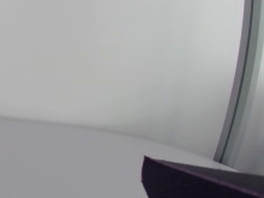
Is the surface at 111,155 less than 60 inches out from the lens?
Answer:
Yes.
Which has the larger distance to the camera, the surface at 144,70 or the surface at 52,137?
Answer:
The surface at 144,70.
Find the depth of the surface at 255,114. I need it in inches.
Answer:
42 inches.
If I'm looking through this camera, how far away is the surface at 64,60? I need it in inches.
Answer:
30 inches.
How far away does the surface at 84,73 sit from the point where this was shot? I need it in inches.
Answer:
31 inches.
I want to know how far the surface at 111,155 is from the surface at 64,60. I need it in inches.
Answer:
12 inches.
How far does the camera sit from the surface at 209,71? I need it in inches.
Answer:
37 inches.
